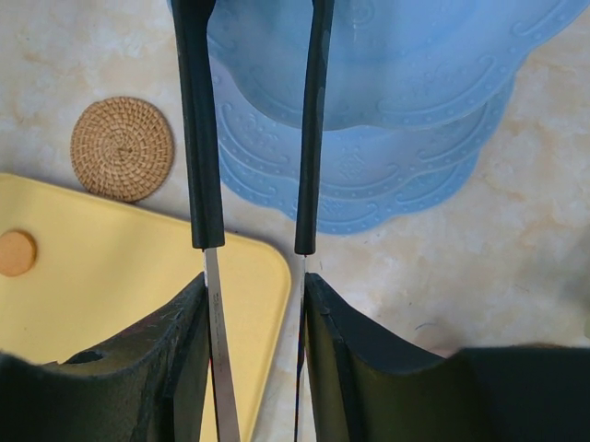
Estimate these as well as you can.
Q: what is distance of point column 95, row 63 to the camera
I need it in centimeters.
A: 35.8 centimeters
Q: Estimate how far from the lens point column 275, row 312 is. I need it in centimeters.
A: 34.9 centimeters
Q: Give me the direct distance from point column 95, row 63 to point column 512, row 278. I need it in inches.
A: 16.5 inches
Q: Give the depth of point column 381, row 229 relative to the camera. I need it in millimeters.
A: 352 millimeters
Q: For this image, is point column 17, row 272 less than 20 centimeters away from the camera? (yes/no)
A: no
